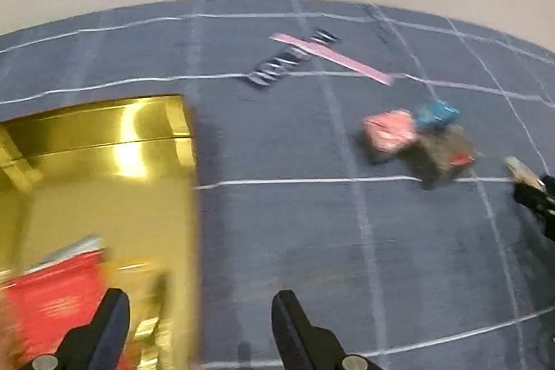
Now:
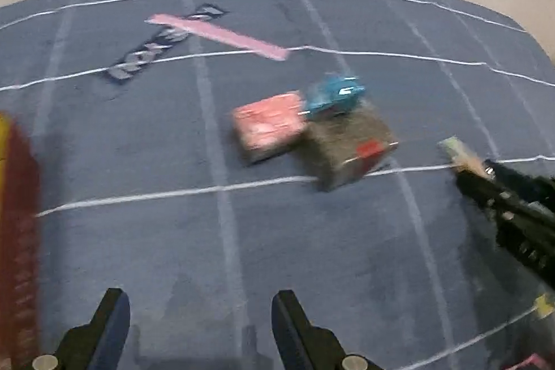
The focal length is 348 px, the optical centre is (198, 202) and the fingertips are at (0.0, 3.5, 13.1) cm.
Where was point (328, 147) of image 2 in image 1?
[432, 155]
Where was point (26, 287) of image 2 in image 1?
[205, 246]
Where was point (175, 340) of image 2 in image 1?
[322, 297]
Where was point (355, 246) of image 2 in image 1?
[449, 233]
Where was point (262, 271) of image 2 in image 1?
[385, 246]
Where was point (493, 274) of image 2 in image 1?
[542, 265]
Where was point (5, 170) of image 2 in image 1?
[193, 145]
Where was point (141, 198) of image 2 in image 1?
[290, 181]
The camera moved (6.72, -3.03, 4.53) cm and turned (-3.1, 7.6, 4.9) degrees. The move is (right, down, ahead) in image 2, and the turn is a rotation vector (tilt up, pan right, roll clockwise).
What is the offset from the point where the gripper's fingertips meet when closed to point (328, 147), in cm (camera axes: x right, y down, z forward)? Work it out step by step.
Match in image 1: (432, 155)
Lens distortion: too large to triangulate
Estimated depth ≈ 19.3 cm
Right of the camera ≈ 7.6 cm
Down from the camera ≈ -3.2 cm
Offset = (right, down, depth) - fingertips = (7.6, -3.2, 19.3) - (0.0, 3.5, 13.1) = (7.6, -6.7, 6.2) cm
Would the fingertips close on that exact spot? no
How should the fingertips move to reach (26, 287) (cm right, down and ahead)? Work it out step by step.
Match in image 1: (205, 246)
Lens distortion: too large to triangulate
Estimated depth ≈ 16.5 cm
Right of the camera ≈ -9.2 cm
Down from the camera ≈ 4.5 cm
Offset = (right, down, depth) - fingertips = (-9.2, 4.5, 16.5) - (0.0, 3.5, 13.1) = (-9.2, 1.0, 3.4) cm
Would the fingertips close on that exact spot? no
